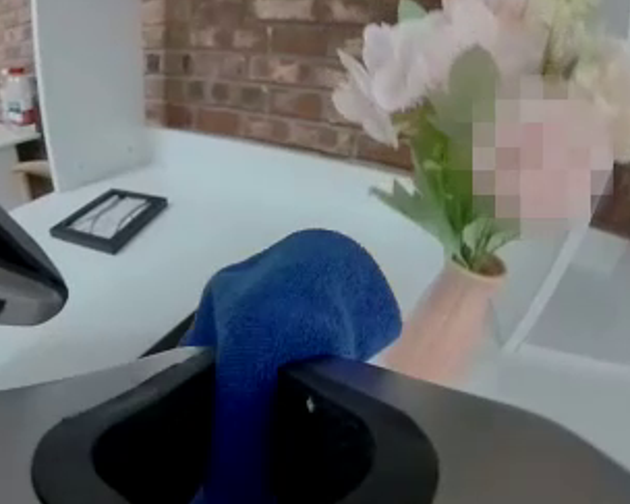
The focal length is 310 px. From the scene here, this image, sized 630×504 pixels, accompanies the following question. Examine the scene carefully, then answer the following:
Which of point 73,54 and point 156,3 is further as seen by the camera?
point 156,3

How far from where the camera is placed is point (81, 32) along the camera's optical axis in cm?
33.7

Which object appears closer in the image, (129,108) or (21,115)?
(129,108)

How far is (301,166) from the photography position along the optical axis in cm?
53.0

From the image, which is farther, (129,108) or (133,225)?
(129,108)

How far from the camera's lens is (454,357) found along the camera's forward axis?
23.7 cm

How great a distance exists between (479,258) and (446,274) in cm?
3.0

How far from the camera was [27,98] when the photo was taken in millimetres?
642

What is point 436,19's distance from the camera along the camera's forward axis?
0.357 feet

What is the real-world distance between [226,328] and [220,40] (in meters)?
0.619

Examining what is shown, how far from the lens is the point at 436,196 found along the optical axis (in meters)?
0.161

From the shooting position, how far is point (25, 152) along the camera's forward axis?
0.705 m

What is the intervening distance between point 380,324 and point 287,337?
4.3 centimetres

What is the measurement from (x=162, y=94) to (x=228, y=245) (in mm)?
462

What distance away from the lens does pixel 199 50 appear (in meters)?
0.527

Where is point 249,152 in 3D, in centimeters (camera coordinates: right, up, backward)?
(-11.5, 18.1, -54.1)

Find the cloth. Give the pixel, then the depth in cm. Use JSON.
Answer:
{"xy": [282, 312], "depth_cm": 10.0}

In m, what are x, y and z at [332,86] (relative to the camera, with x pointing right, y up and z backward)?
(0.041, 0.292, -0.514)
